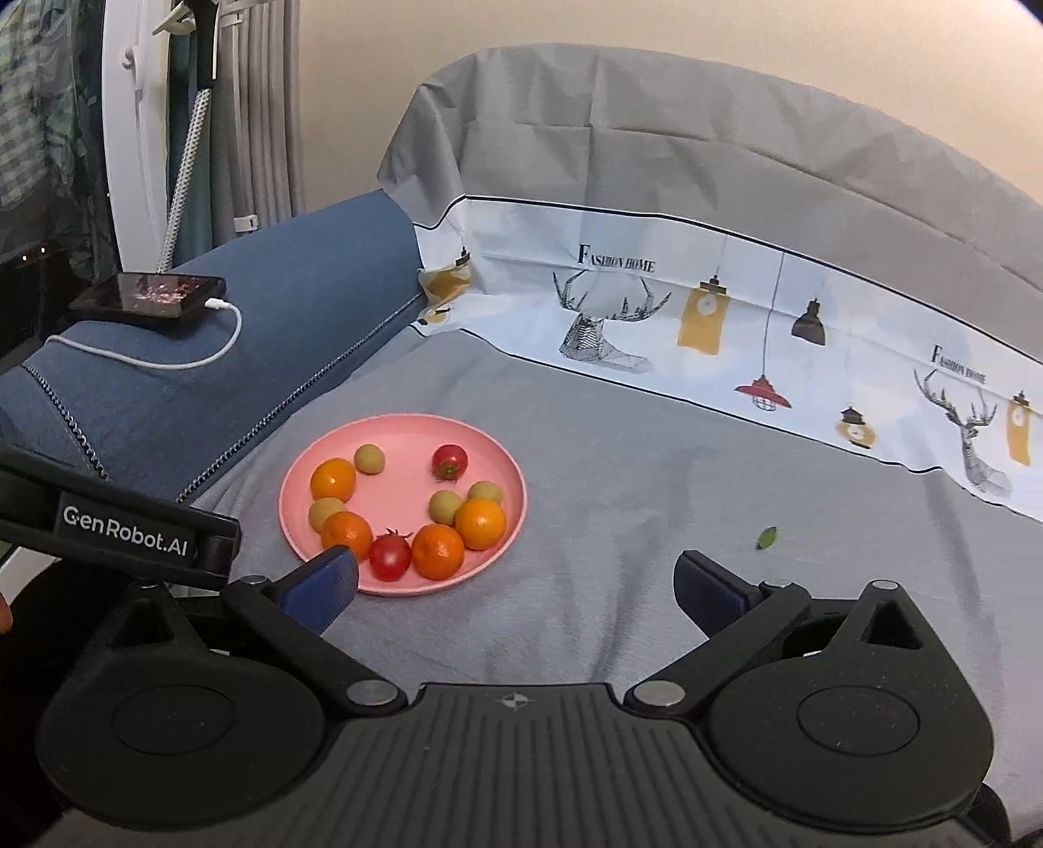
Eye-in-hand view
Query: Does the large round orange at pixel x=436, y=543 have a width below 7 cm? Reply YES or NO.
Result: YES
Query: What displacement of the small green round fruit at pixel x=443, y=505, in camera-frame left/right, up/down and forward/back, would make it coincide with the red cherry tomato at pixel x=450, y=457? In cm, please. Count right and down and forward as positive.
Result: (0.0, -3.4, 4.0)
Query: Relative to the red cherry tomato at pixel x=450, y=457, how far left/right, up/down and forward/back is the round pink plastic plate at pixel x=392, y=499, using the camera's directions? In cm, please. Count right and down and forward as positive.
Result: (-4.6, 3.3, -1.8)
